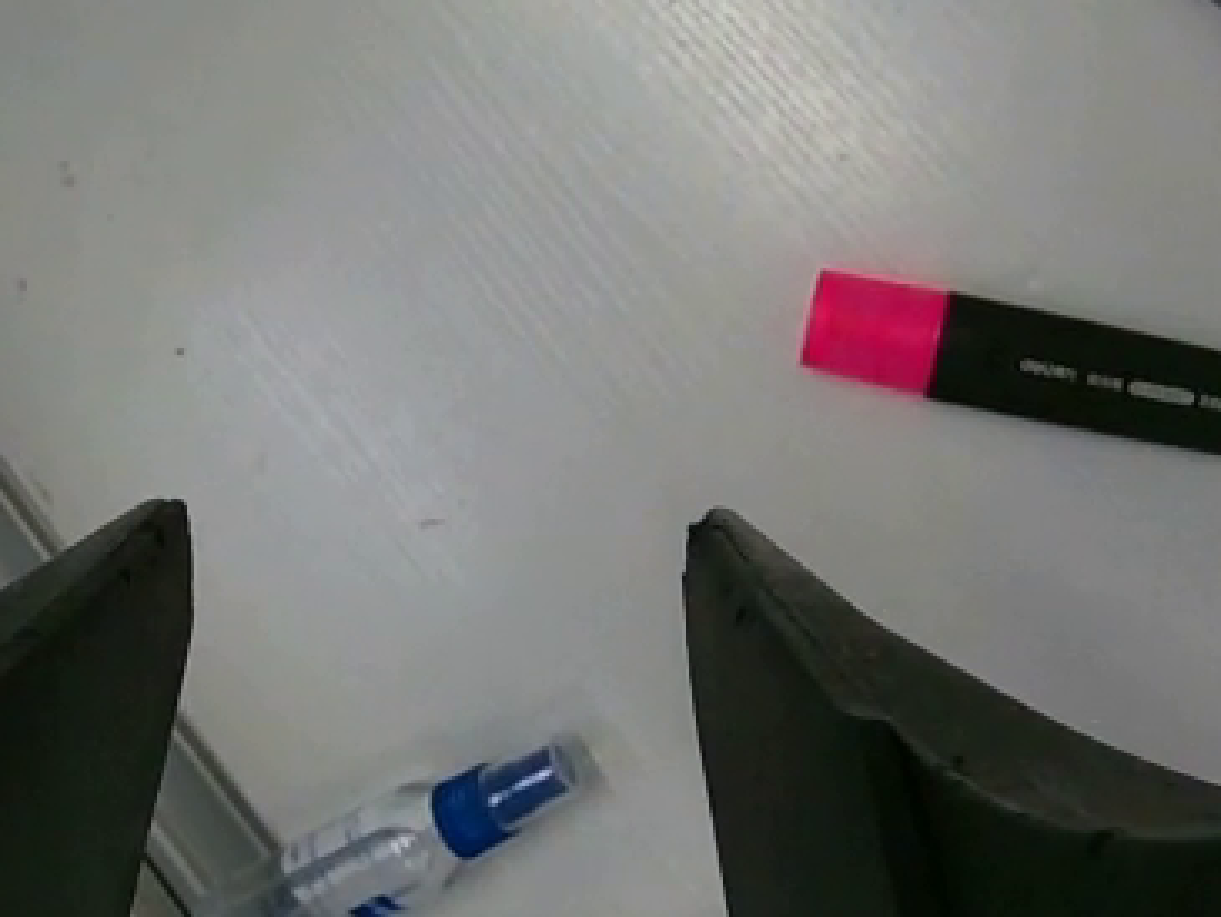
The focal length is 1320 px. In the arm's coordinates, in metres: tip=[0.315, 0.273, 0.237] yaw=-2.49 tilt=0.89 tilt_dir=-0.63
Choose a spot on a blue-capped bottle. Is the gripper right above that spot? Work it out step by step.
Blue-capped bottle: pixel (389, 861)
Spot straight below the gripper: (742, 413)
Gap right in the image ≈ -0.094 m
Gap up in the image ≈ -0.126 m
Image right, in the arm's axes = (cos(yaw), sin(yaw)) = (cos(-2.49), sin(-2.49)) = (-0.795, -0.606)
Image up, in the arm's axes = (-sin(yaw), cos(yaw)) = (0.606, -0.795)
Move = gap right · image right + gap up · image up = -0.094 · (-0.795, -0.606) + (-0.126) · (0.606, -0.795) = (-0.002, 0.157) m
Goal = tip + move = (0.315, 0.273) + (-0.002, 0.157) = (0.313, 0.430) m
Distance to move = √((-0.002)² + 0.157²) = 0.157 m
Lined up (within 0.02 m)? 0.157 ≥ 0.02, so no
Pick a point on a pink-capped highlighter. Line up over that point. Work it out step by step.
Pink-capped highlighter: pixel (1031, 363)
Spot straight below the gripper: (742, 413)
Gap right in the image ≈ 0.072 m
Gap up in the image ≈ 0.015 m
Image right, in the arm's axes = (cos(yaw), sin(yaw)) = (cos(-2.49), sin(-2.49)) = (-0.795, -0.606)
Image up, in the arm's axes = (-sin(yaw), cos(yaw)) = (0.606, -0.795)
Move = gap right · image right + gap up · image up = 0.072 · (-0.795, -0.606) + 0.015 · (0.606, -0.795) = (-0.048, -0.056) m
Goal = tip + move = (0.315, 0.273) + (-0.048, -0.056) = (0.267, 0.217) m
Distance to move = √((-0.048)² + (-0.056)²) = 0.074 m
Lined up to begin with (within 0.02 m)? 0.074 ≥ 0.02, so no
